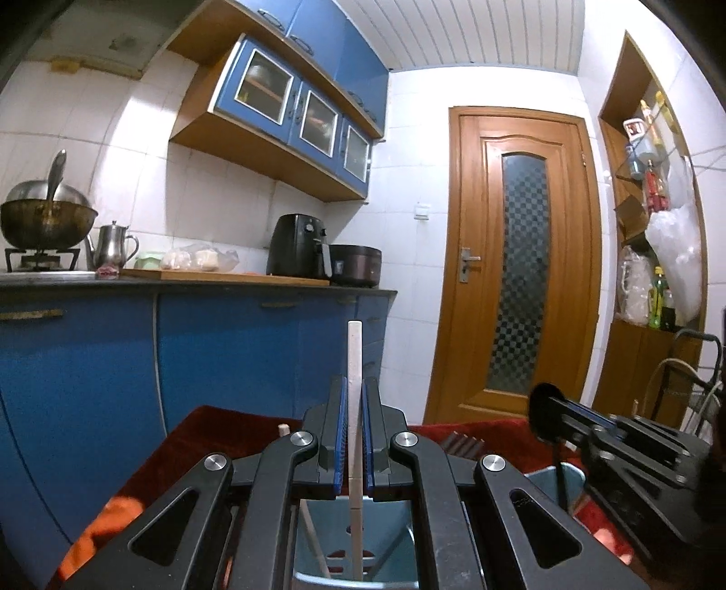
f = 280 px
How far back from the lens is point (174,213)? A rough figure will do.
The depth is 0.86m.
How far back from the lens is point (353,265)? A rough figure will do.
The depth is 1.35m.
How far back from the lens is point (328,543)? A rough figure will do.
The depth is 0.12m.
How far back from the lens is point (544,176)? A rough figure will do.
The depth is 1.12m.
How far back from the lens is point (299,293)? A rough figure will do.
The depth is 0.85m.
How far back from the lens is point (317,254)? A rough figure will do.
The depth is 1.16m.
